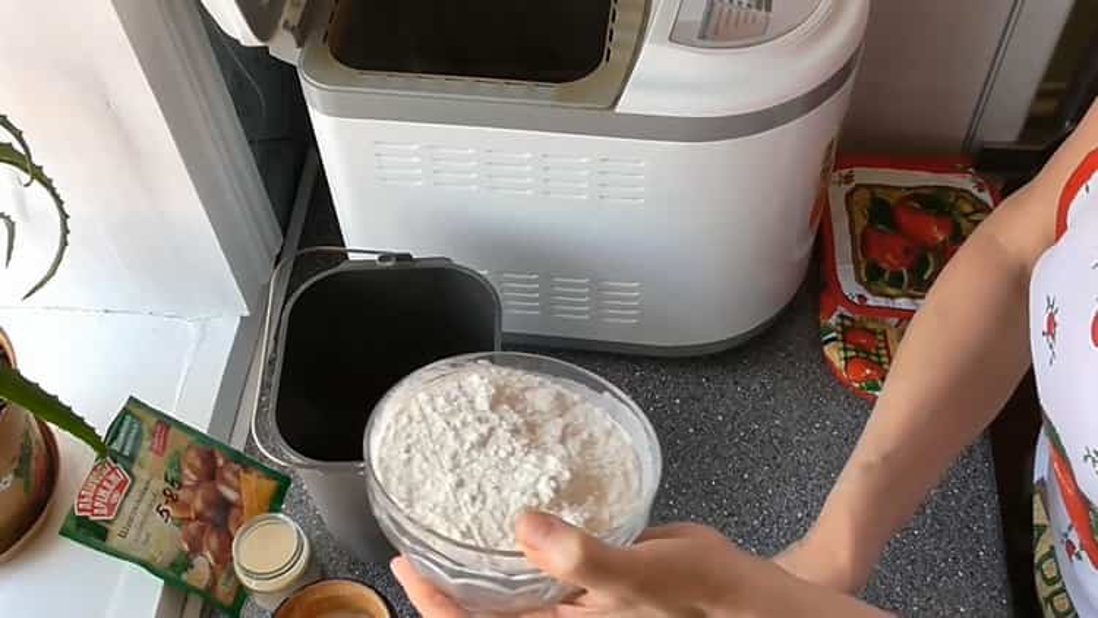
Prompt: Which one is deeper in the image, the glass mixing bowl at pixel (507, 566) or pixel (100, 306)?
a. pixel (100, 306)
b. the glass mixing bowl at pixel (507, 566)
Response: a. pixel (100, 306)

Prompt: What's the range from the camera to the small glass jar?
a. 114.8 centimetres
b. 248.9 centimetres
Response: a. 114.8 centimetres

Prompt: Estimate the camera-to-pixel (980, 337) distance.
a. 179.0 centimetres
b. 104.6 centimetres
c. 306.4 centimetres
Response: b. 104.6 centimetres

